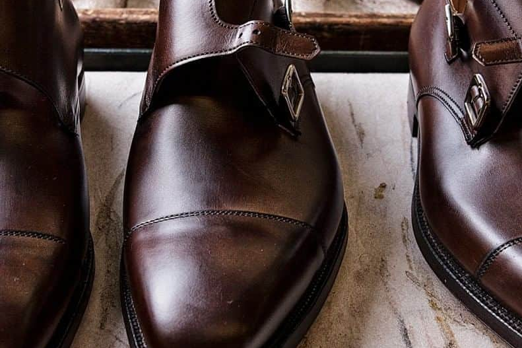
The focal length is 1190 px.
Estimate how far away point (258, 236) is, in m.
0.577
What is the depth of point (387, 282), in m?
0.643
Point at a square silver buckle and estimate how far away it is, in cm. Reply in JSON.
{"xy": [477, 103], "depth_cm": 63.1}
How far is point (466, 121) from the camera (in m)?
0.640
